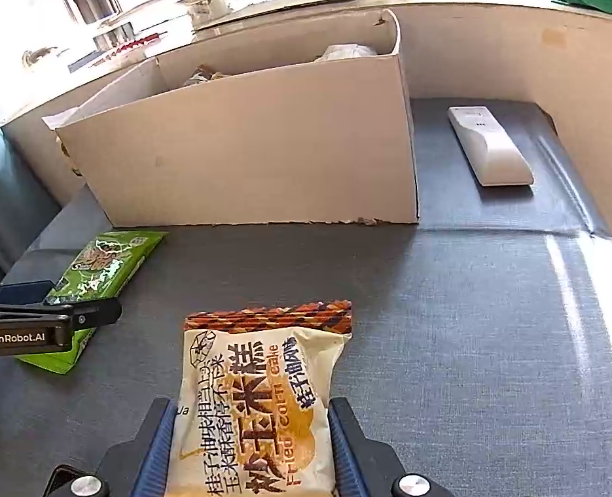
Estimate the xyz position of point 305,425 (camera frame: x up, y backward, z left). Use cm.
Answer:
(-4.6, -9.9, -0.1)

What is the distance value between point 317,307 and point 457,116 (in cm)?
31.3

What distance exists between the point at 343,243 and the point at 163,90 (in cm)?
33.5

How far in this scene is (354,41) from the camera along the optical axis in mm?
374

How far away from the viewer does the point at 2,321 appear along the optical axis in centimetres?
16.5

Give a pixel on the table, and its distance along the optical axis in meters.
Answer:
(484, 345), 0.192 meters

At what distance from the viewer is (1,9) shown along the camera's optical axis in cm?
59.0

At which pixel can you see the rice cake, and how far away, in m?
(261, 417), 0.100 m

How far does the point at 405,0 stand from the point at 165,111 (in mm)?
330

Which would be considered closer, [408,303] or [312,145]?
[408,303]

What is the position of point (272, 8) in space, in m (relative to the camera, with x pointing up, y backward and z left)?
(0.375, -0.544, 0.037)

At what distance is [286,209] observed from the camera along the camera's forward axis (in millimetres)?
296

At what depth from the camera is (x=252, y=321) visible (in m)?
0.126

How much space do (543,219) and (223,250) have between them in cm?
23.8

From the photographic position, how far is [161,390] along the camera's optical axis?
21.0cm

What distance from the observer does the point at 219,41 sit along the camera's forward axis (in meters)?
0.408

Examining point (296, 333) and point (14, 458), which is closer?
point (296, 333)

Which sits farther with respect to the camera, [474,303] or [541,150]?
[541,150]

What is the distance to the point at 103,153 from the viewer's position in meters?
0.300
